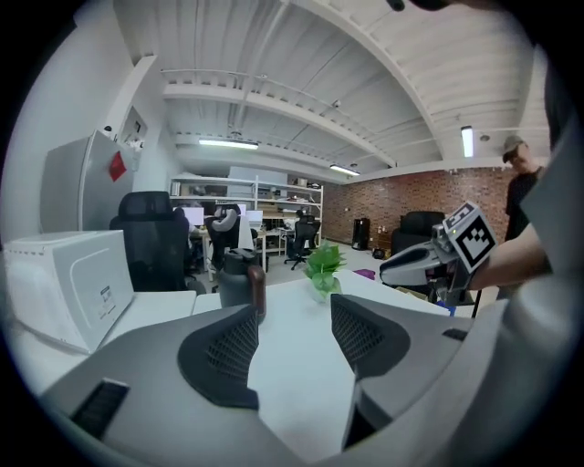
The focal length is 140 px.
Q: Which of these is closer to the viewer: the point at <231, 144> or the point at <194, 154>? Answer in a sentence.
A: It looks like the point at <231, 144> is nearer.
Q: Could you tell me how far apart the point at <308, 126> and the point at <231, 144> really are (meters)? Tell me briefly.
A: Roughly 1.60 m in a straight line.
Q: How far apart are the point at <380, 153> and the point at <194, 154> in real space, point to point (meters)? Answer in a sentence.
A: They're about 4.71 m apart.
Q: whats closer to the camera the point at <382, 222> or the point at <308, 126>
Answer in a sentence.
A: The point at <308, 126> is nearer.
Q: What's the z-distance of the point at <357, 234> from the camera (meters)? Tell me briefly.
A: Somewhere near 4.63 m.
